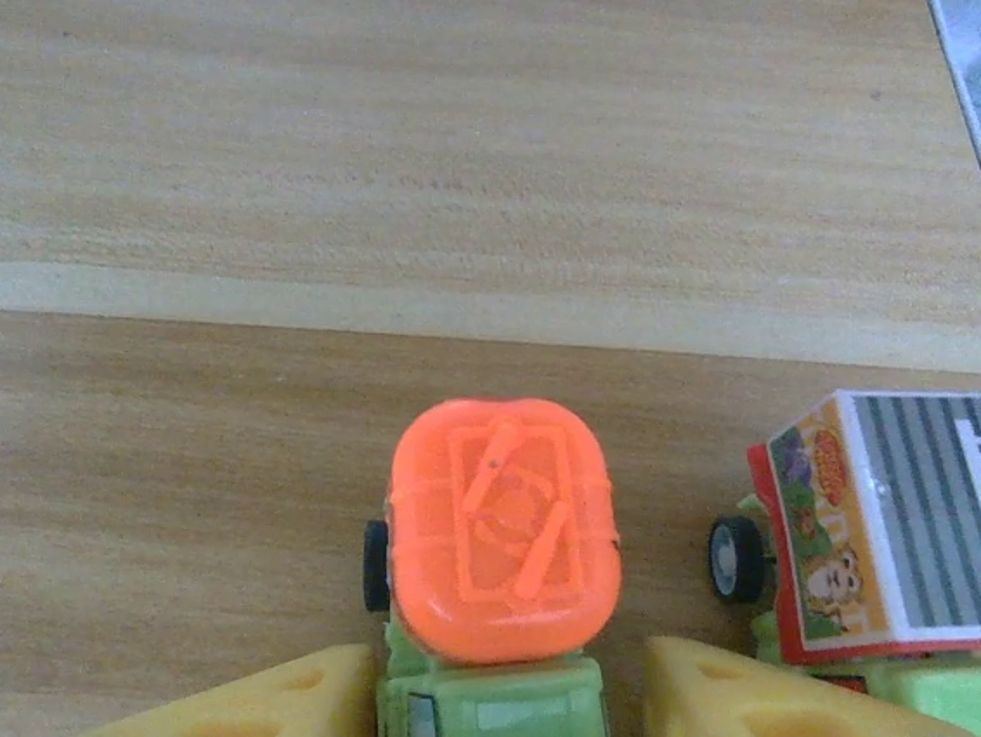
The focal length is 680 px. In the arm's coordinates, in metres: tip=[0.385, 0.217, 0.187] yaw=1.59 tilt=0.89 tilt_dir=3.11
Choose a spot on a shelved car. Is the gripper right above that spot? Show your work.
Shelved car: pixel (503, 529)
Spot straight below the gripper: (512, 673)
Offset right in the image ~ -0.002 m
Offset up in the image ~ 0.012 m
Image right, in the arm's axes = (cos(yaw), sin(yaw)) = (cos(1.59), sin(1.59)) = (-0.019, 1.000)
Image up, in the arm's axes = (-sin(yaw), cos(yaw)) = (-1.000, -0.019)
Move = offset right * image right + offset up * image up = -0.002 * (-0.019, 1.000) + 0.012 * (-1.000, -0.019) = (-0.012, -0.002) m
Goal = tip + move = (0.385, 0.217) + (-0.012, -0.002) = (0.373, 0.215) m
Length of the move = sqrt((-0.012)**2 + (-0.002)**2) = 0.012 m
Lined up (within 0.02 m)? 0.012 < 0.02, so yes
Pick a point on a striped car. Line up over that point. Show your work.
Striped car: pixel (921, 555)
Spot straight below the gripper: (512, 673)
Offset right in the image ~ 0.042 m
Offset up in the image ~ 0.009 m
Image right, in the arm's axes = (cos(yaw), sin(yaw)) = (cos(1.59), sin(1.59)) = (-0.019, 1.000)
Image up, in the arm's axes = (-sin(yaw), cos(yaw)) = (-1.000, -0.019)
Move = offset right * image right + offset up * image up = 0.042 * (-0.019, 1.000) + 0.009 * (-1.000, -0.019) = (-0.010, 0.042) m
Goal = tip + move = (0.385, 0.217) + (-0.010, 0.042) = (0.375, 0.259) m
Length of the move = sqrt((-0.010)**2 + 0.042**2) = 0.043 m
Lined up to begin with (within 0.02 m)? 0.043 >= 0.02, so no
